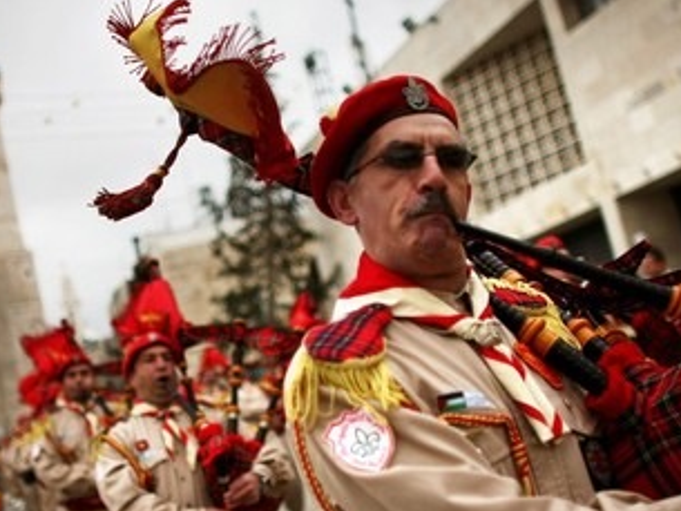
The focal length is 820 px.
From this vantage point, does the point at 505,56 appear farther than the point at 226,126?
Yes

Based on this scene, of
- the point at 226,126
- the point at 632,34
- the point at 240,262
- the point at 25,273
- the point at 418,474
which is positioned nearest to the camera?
the point at 418,474

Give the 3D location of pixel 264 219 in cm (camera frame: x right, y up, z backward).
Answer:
(-300, 137, -3201)

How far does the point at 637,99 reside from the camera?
1588 cm

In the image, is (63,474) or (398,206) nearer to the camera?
(398,206)

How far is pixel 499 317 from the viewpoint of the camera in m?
1.96

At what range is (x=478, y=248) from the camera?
2291mm

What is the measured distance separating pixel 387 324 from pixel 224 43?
78 centimetres

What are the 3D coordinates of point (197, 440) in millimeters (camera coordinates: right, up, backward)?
(-766, -992, -4282)

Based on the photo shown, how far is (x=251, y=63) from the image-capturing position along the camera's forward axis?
201 cm

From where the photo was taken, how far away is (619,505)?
57.6 inches

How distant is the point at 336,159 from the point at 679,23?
14.7m

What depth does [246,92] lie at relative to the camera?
206 cm

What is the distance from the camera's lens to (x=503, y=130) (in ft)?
64.3

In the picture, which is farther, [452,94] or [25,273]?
[25,273]

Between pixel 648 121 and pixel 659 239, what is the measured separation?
255cm

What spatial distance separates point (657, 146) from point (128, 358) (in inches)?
524

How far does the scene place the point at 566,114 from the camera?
1846 centimetres

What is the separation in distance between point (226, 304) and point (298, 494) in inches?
926

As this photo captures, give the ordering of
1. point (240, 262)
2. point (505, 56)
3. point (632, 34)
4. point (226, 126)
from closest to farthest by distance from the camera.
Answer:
point (226, 126), point (632, 34), point (505, 56), point (240, 262)

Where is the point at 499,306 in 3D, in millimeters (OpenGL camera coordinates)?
(376, -124, -1963)

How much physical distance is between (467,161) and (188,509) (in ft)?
8.44

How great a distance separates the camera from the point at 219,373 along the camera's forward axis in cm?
1124
